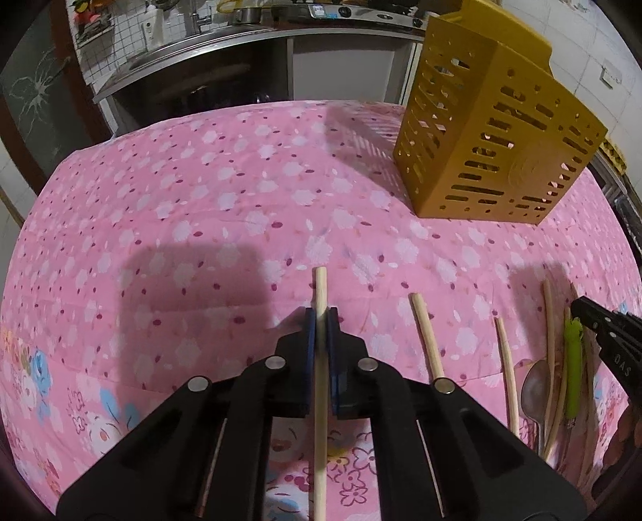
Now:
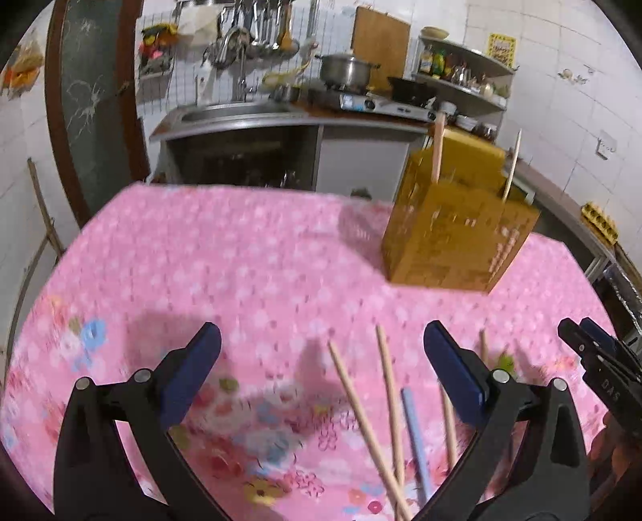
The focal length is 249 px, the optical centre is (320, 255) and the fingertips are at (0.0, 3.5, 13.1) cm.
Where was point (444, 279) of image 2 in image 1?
[492, 209]
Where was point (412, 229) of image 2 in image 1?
[460, 129]
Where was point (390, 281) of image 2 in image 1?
[418, 214]
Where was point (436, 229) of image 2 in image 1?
[495, 130]
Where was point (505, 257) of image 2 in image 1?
[569, 177]
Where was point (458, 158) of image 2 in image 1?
[503, 35]
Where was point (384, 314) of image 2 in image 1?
[421, 272]
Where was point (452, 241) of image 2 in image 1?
[512, 151]
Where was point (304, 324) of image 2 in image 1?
[289, 310]
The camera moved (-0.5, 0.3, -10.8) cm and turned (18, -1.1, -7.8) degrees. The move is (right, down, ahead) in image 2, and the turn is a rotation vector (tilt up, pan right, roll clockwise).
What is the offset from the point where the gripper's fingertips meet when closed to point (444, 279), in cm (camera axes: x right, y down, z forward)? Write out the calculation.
Same point in image 1: (492, 209)
Lens distortion: too large to triangulate
Estimated depth: about 26.3 cm
Right of the camera: about 14.5 cm
Down from the camera: about 2.9 cm
Offset = (right, down, depth) - fingertips = (14.5, 2.9, 26.3) - (0.0, 3.5, 13.1) = (14.5, -0.6, 13.2) cm
Between the fingers? no
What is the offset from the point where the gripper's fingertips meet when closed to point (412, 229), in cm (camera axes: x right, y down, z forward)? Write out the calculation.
Same point in image 1: (460, 129)
Lens distortion: too large to triangulate
Estimated depth: about 22.3 cm
Right of the camera: about 8.7 cm
Down from the camera: about -2.4 cm
Offset = (right, down, depth) - fingertips = (8.7, -2.4, 22.3) - (0.0, 3.5, 13.1) = (8.7, -5.9, 9.2) cm
Between the fingers? no
